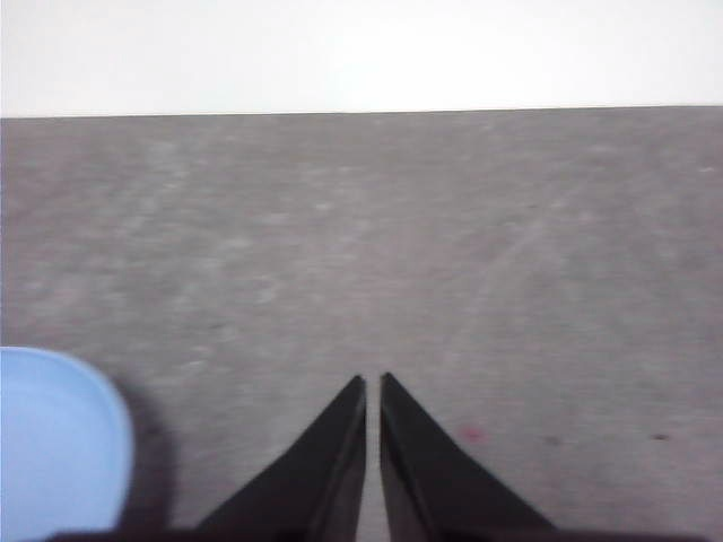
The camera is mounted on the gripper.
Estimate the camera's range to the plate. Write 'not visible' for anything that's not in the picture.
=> 24.5 centimetres
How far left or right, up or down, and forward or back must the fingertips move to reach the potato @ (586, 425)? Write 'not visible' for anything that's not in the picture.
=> not visible
